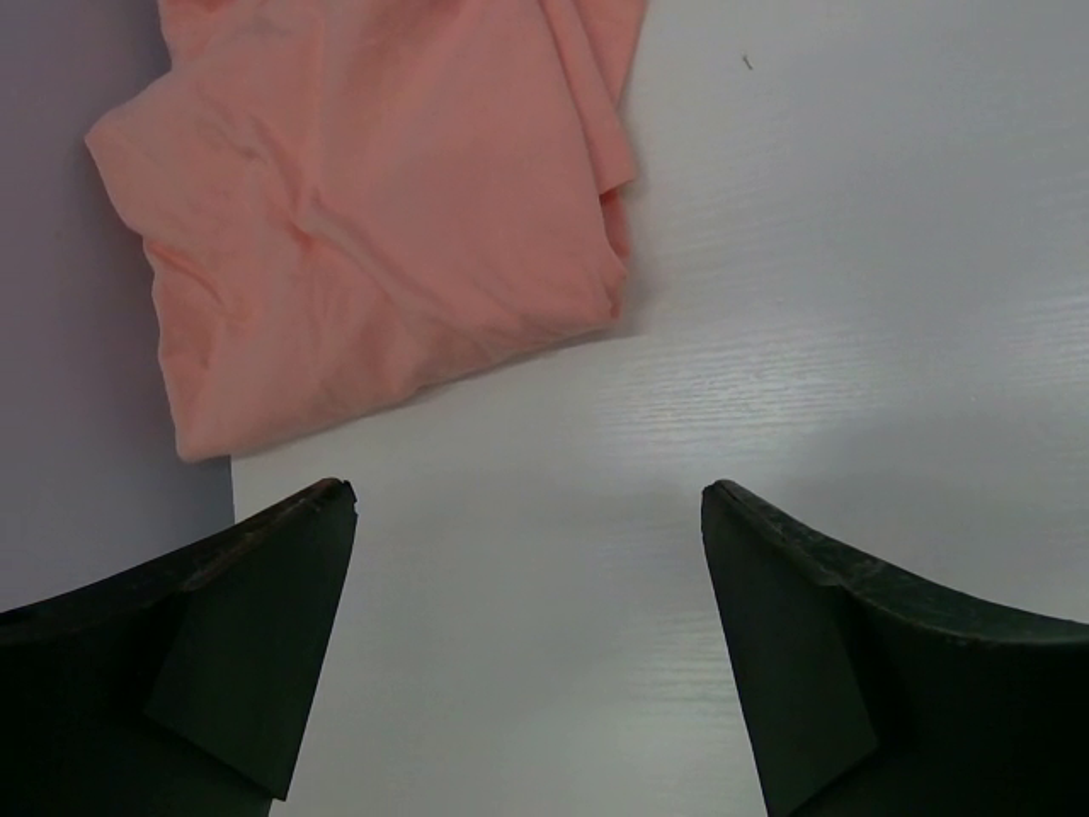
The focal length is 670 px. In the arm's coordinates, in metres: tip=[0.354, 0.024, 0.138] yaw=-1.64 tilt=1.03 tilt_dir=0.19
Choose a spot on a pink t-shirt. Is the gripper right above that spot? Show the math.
Pink t-shirt: pixel (375, 222)
Spot straight below the gripper: (657, 484)
Error right in the image ≈ -0.107 m
Error up in the image ≈ 0.109 m
Image right, in the arm's axes = (cos(yaw), sin(yaw)) = (cos(-1.64), sin(-1.64)) = (-0.069, -0.998)
Image up, in the arm's axes = (-sin(yaw), cos(yaw)) = (0.998, -0.069)
Move = error right * image right + error up * image up = -0.107 * (-0.069, -0.998) + 0.109 * (0.998, -0.069) = (0.116, 0.099) m
Goal = tip + move = (0.354, 0.024) + (0.116, 0.099) = (0.470, 0.123) m
Distance to move = sqrt(0.116^2 + 0.099^2) = 0.153 m
Lined up (within 0.02 m)? 0.153 >= 0.02, so no
